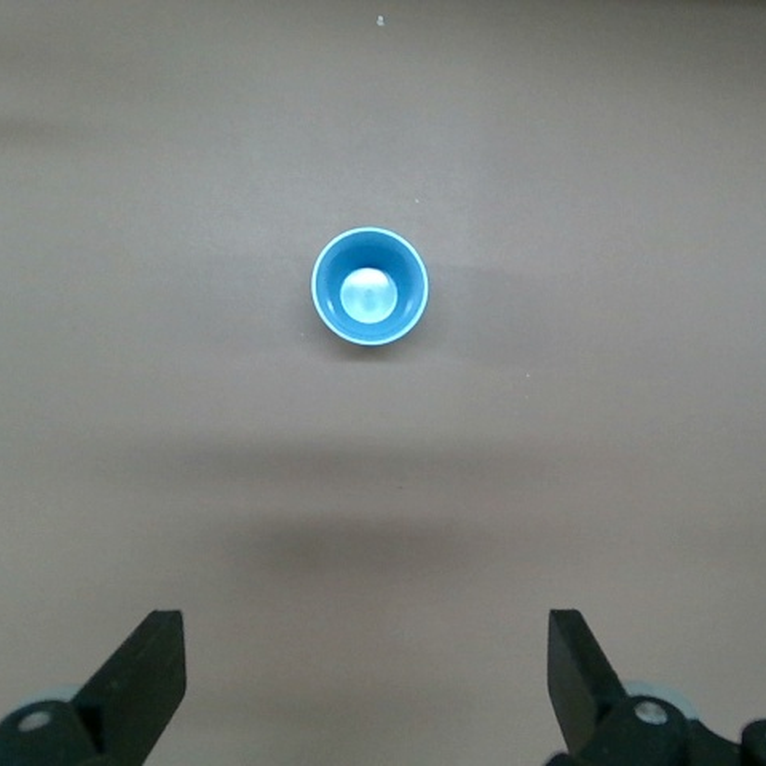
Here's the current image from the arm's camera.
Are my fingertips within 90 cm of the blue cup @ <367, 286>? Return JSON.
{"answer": true}

